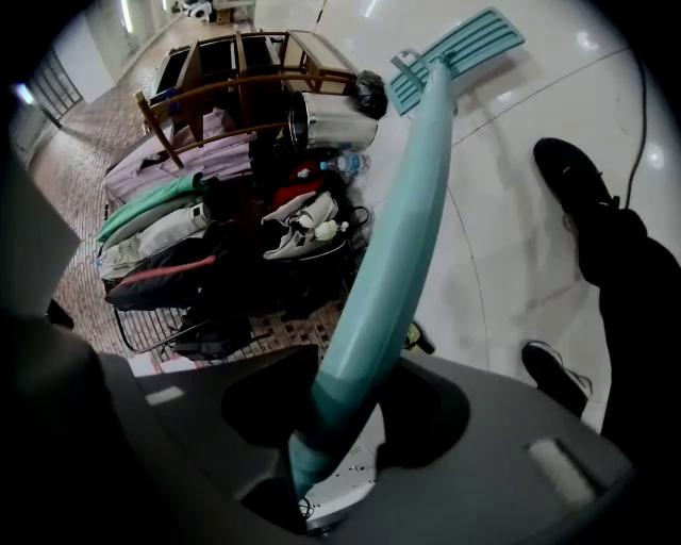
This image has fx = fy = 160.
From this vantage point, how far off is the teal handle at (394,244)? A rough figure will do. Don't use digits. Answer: Eight centimetres.
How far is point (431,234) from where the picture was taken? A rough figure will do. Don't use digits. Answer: Eight centimetres.
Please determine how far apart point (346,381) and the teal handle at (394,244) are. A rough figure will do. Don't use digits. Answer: Seven centimetres.
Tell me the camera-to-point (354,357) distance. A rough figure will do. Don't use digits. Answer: Seven centimetres.
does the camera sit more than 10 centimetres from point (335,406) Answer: No.
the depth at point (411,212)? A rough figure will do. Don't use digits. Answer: Eight centimetres.
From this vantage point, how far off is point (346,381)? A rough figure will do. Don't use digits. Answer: Seven centimetres.
